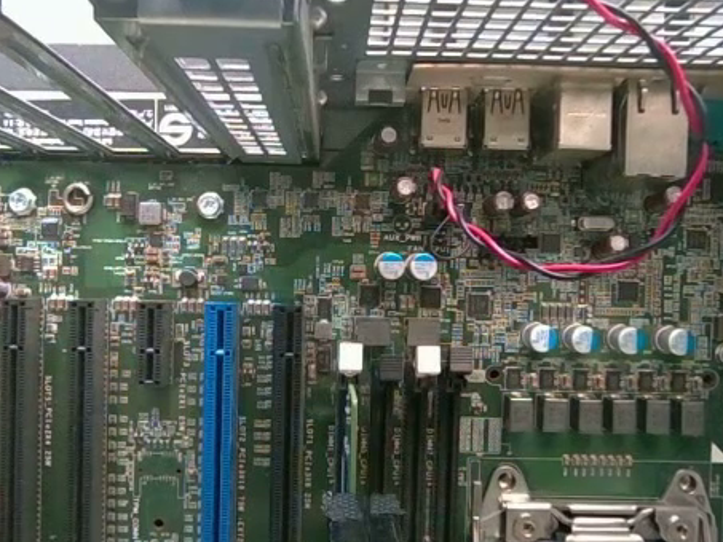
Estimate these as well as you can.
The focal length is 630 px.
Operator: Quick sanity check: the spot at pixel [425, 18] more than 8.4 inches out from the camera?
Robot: No.
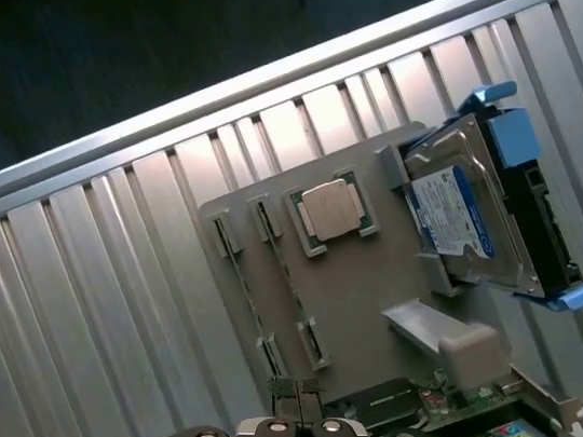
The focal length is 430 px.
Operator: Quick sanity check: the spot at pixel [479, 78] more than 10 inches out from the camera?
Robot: Yes.
